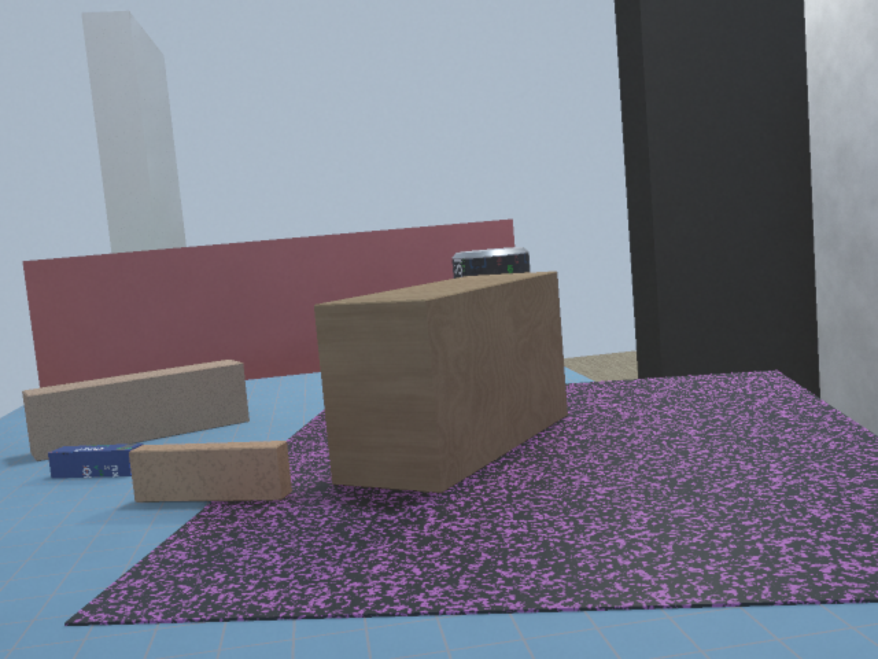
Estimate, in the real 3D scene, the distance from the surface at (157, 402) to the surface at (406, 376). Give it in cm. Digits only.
30
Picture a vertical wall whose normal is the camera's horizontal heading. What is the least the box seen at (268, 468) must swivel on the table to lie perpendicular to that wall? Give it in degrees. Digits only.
76
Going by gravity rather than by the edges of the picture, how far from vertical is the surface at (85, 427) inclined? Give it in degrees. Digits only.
0
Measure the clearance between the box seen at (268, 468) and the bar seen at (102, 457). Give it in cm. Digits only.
6
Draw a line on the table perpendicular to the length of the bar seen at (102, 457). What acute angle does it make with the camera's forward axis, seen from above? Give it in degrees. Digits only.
12
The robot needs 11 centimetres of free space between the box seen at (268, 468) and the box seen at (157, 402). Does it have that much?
Yes.
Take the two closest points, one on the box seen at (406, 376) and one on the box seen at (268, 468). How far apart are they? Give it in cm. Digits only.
2
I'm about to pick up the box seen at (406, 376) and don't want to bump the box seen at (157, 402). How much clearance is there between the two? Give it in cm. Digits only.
19
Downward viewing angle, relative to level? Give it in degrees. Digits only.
6
